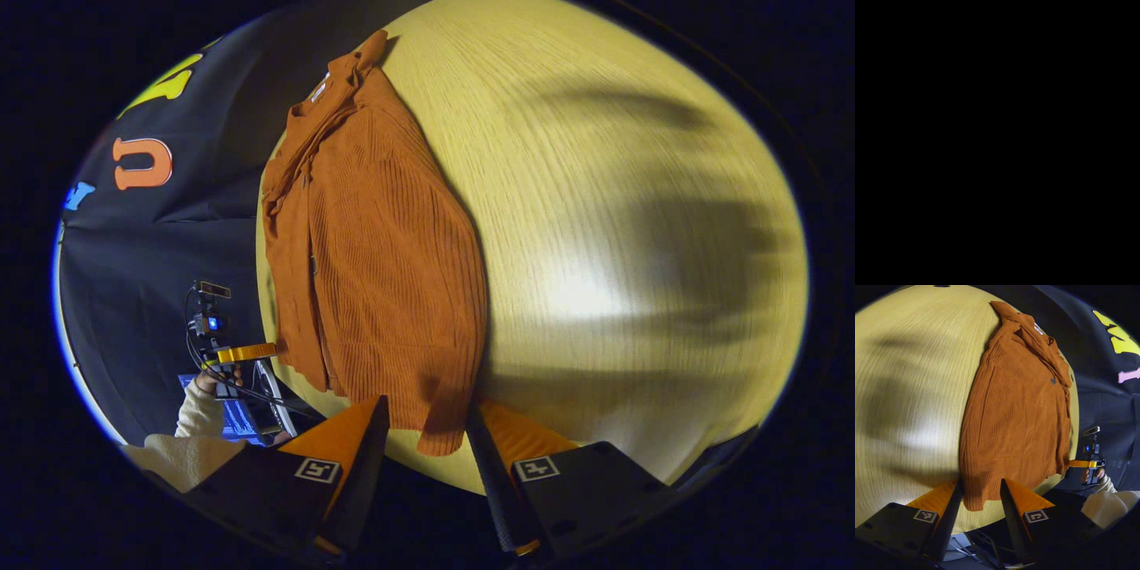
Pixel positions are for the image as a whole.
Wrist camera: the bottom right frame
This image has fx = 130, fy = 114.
Work out how far the dark button at (1053,380) is from the camera's viewpoint. I need it in centimeters. Answer: approximately 31.7 cm
Guess how far the wooden table at (881,403) is from the lens. I need it in centimeters. Answer: approximately 7.7 cm
For this image, is the camera closer to the garment at (1016,415) or not, when compared with the point at (947,429)? Answer: no
Seen from the camera, which is farther off, the point at (1008,516) or the point at (921,416)? Answer: the point at (921,416)
